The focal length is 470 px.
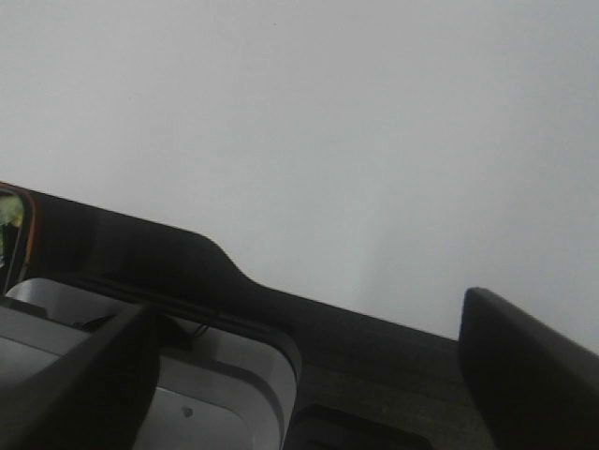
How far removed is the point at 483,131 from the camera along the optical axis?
1.082ft

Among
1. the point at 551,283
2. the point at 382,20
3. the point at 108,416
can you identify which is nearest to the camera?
the point at 108,416

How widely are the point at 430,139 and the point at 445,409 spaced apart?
0.973m

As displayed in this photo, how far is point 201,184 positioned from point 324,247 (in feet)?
0.338

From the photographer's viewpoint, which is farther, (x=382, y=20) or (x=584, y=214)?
(x=382, y=20)

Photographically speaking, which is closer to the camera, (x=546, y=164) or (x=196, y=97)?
(x=546, y=164)

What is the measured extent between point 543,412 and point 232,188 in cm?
28.4

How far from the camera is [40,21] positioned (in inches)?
14.67

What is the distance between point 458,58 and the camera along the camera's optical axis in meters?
0.335

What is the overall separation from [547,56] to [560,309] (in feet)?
0.569

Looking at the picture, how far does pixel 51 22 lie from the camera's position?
371 millimetres

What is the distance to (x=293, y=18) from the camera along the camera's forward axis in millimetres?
350

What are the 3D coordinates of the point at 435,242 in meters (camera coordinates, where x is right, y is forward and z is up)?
(0.095, 0.328, -0.024)

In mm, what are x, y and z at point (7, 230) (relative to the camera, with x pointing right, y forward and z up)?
(-470, 760, -36)

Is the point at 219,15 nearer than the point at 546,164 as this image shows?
No

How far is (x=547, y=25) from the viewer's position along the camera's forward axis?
0.330 m

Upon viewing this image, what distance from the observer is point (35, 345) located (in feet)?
1.982

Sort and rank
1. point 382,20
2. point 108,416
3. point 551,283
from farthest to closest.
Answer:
point 382,20, point 551,283, point 108,416

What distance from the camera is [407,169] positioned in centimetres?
33.4

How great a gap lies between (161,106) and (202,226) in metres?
0.097

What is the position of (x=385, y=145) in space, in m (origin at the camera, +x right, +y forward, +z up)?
(0.062, 0.337, 0.045)

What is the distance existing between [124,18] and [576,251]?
36.9 centimetres

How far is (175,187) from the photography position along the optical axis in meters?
0.352
